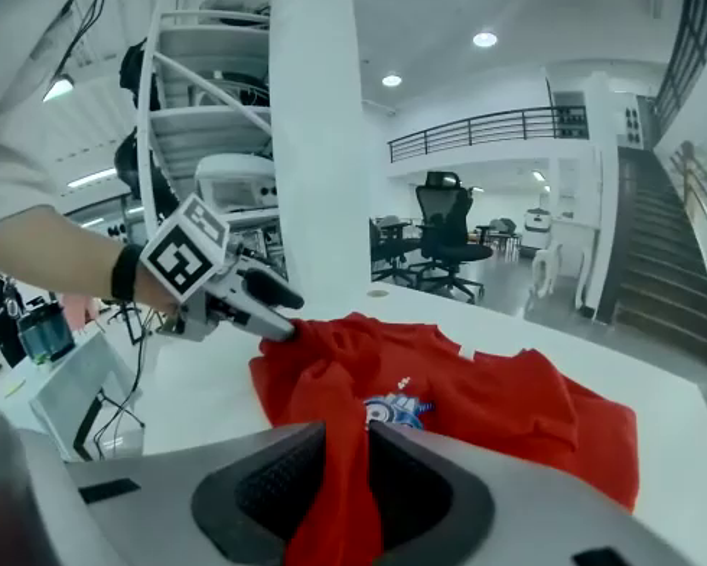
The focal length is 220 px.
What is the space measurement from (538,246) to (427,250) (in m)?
3.79

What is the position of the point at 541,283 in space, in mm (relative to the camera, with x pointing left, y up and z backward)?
(-2082, 59, -1996)

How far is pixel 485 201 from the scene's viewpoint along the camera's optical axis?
5446mm

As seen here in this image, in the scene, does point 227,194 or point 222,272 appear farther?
point 227,194

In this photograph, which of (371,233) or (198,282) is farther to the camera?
(371,233)

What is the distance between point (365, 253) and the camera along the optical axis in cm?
79.4

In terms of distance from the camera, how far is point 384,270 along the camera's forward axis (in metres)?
2.44

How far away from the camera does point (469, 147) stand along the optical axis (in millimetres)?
5016

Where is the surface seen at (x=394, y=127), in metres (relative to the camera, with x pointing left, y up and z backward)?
(-1.335, 5.109, -6.479)

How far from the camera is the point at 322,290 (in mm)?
716

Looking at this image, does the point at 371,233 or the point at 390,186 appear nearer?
the point at 371,233

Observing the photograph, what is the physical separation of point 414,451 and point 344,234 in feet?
2.30

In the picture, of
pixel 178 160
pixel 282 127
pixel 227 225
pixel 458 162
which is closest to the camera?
pixel 227 225

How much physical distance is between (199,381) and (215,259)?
0.20 metres

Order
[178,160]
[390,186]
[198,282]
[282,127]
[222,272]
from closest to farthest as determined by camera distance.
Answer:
[198,282]
[222,272]
[282,127]
[178,160]
[390,186]

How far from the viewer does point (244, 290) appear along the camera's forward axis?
0.781ft

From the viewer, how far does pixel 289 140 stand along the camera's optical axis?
612 millimetres

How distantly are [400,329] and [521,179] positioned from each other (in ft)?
22.08

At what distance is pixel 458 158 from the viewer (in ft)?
17.47

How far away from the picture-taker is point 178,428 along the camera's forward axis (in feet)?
0.57

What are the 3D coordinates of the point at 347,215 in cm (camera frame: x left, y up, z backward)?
(2.1, 22.3, -71.7)

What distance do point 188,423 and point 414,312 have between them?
1.409 feet

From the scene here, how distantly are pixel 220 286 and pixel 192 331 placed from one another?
0.09m
